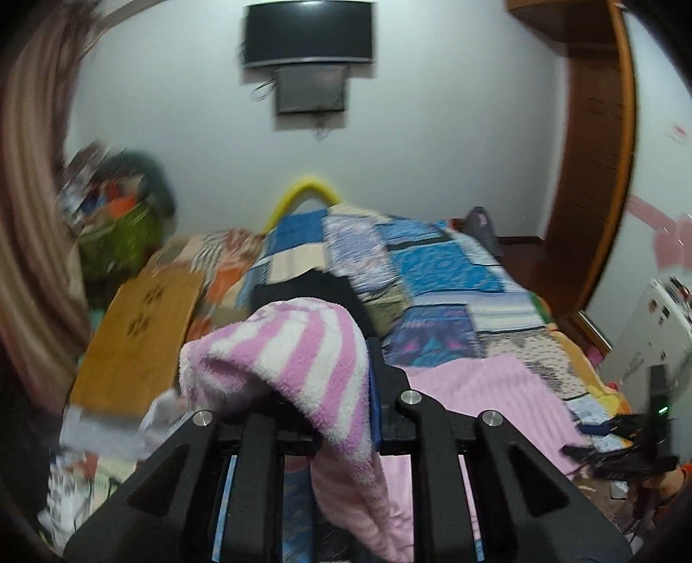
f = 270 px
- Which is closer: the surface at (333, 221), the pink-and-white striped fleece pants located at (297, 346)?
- The pink-and-white striped fleece pants located at (297, 346).
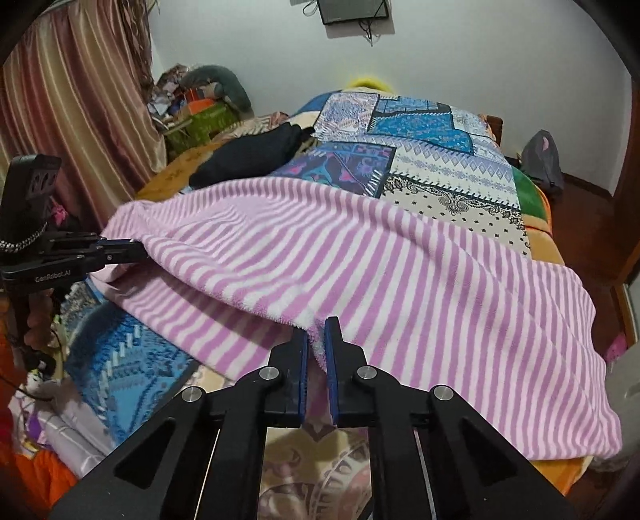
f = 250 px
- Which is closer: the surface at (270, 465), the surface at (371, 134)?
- The surface at (270, 465).
